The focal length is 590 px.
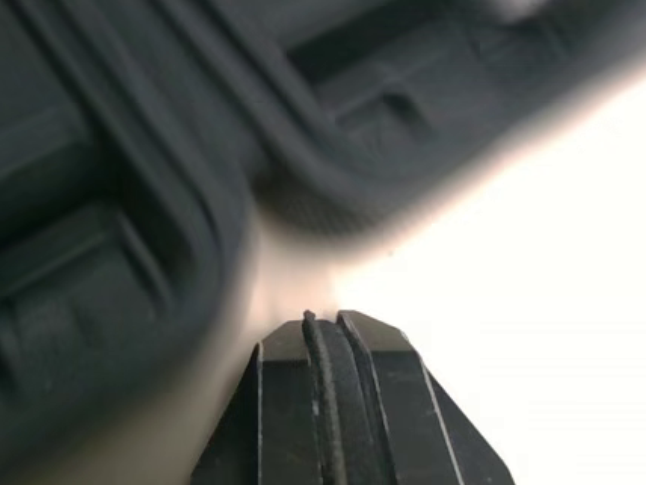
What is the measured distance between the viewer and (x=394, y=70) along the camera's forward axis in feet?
0.342

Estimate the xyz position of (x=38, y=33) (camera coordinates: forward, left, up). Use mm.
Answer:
(91, 45, 33)

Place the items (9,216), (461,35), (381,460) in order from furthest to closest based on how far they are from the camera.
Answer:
1. (461,35)
2. (9,216)
3. (381,460)

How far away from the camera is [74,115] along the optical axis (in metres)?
0.087

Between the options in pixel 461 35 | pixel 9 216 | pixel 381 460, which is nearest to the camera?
pixel 381 460

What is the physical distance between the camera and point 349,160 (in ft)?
0.310

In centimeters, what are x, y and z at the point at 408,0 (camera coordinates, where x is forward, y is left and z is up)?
(10.4, -1.4, 4.1)

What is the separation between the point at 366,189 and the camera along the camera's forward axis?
0.095 meters

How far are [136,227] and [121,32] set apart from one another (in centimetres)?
3.1

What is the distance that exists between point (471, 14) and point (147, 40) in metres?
0.057

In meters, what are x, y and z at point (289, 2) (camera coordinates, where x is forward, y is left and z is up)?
(0.096, 0.006, 0.038)

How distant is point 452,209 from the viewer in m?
0.110

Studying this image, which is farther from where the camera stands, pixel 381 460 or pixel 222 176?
pixel 222 176

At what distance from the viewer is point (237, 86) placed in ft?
0.298

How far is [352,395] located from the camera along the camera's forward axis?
0.067m

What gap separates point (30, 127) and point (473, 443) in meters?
0.075

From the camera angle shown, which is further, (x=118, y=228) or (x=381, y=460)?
(x=118, y=228)

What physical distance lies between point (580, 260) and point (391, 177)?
4.2 centimetres

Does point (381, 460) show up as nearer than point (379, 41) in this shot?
Yes

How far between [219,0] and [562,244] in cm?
7.5

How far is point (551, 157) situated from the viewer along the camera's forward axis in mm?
117

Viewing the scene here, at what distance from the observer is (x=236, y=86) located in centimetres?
9.1

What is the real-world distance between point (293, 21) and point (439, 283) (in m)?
0.051
